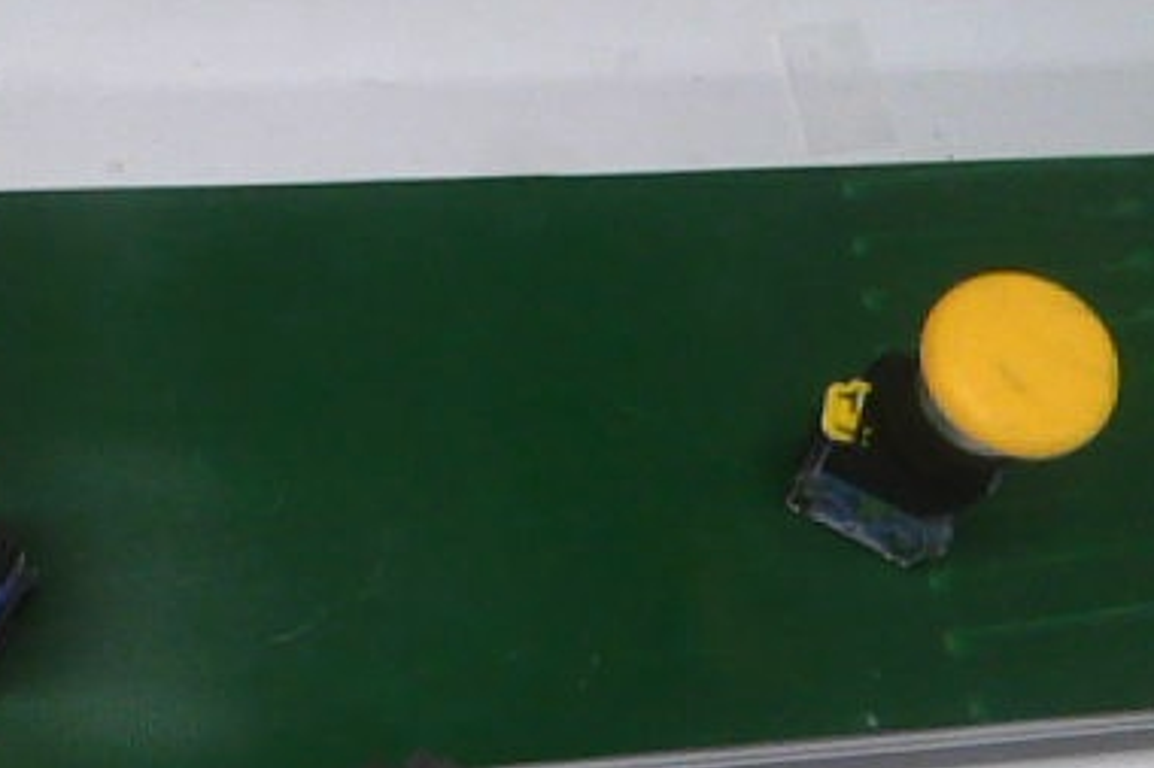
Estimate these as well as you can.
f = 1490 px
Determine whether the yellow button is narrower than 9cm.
Yes
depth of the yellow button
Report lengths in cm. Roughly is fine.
29cm from the camera.
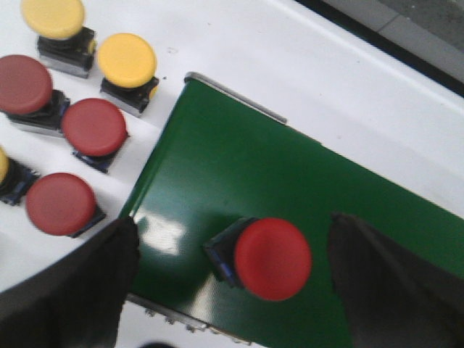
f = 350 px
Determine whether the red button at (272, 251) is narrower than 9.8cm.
Yes
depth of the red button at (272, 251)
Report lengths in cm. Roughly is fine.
18cm from the camera.
